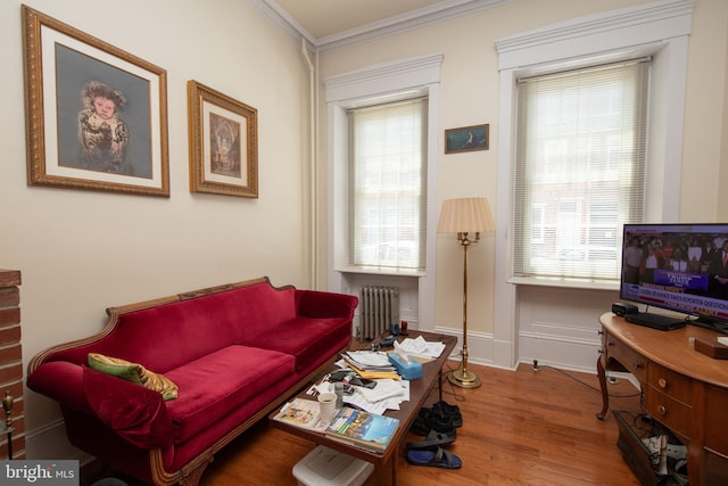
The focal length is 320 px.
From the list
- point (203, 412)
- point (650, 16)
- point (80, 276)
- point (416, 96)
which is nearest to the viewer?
point (203, 412)

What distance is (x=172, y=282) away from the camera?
2.28 metres

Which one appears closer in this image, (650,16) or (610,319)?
(610,319)

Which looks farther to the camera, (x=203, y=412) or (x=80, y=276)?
(x=80, y=276)

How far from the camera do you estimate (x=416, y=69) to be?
10.5ft

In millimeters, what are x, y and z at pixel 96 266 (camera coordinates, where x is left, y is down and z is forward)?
(1543, 138, 1864)

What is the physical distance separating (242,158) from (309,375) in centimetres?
188

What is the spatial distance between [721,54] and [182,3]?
12.6 feet

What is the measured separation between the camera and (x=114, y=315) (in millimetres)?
1854

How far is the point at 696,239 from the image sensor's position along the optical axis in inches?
70.4

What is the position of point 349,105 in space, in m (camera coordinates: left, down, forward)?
(0.16, -1.56, 3.67)

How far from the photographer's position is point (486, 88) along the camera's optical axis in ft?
9.68

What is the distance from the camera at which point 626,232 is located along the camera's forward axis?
2.15 meters

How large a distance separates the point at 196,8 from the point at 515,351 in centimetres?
391

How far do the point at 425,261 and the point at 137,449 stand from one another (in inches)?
108

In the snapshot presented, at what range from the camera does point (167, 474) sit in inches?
54.8

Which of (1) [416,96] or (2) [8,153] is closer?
(2) [8,153]

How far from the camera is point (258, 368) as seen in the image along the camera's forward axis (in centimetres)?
193

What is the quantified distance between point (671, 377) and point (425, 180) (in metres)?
2.51

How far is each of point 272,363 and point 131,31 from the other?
225 cm

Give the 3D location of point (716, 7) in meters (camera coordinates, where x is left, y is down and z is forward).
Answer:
(-2.49, -1.67, 2.29)

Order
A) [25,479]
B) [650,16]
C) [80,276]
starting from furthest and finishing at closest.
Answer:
[650,16], [80,276], [25,479]

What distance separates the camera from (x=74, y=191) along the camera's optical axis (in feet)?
5.83
